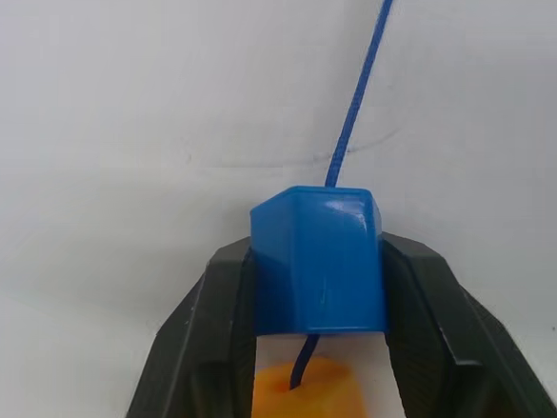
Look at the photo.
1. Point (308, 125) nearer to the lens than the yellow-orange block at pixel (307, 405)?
Nope
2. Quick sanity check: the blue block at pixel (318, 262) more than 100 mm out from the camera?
Nope
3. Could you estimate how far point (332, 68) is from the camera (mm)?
119
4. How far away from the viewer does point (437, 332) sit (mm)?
61
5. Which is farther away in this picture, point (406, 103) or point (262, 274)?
point (406, 103)
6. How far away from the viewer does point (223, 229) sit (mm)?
117
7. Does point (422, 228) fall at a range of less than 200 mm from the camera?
Yep
